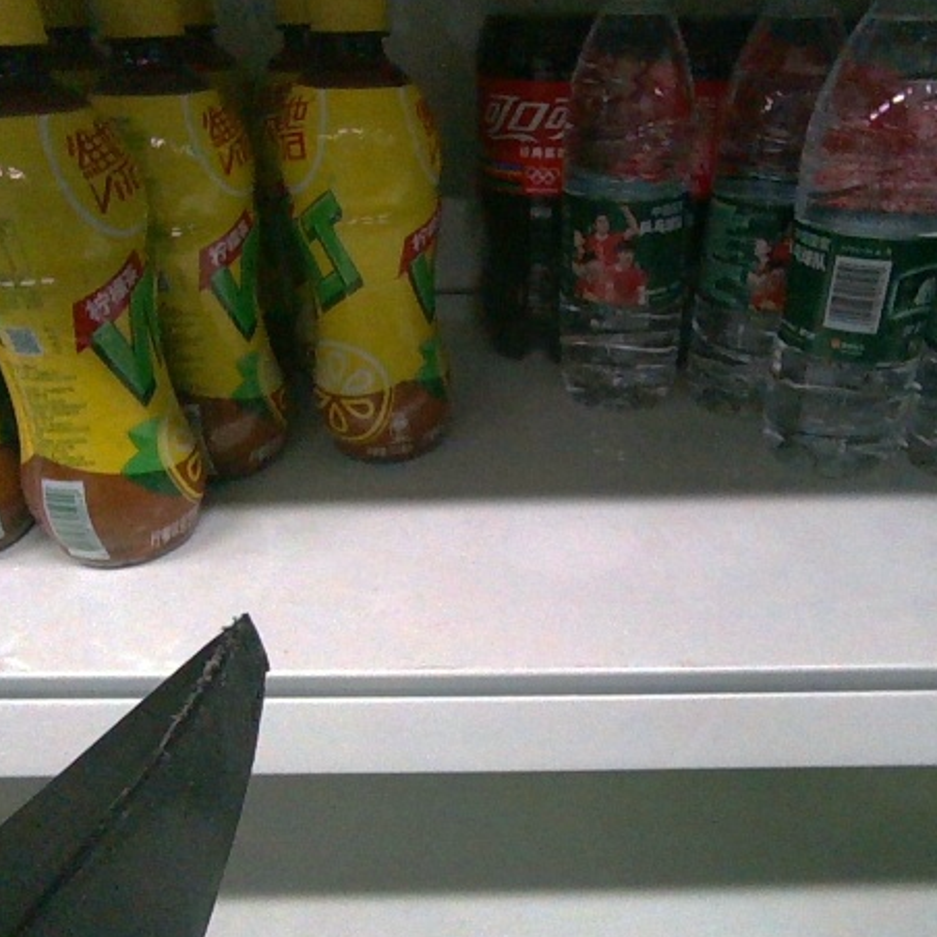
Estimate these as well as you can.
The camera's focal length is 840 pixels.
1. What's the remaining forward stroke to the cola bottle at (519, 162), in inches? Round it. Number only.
16
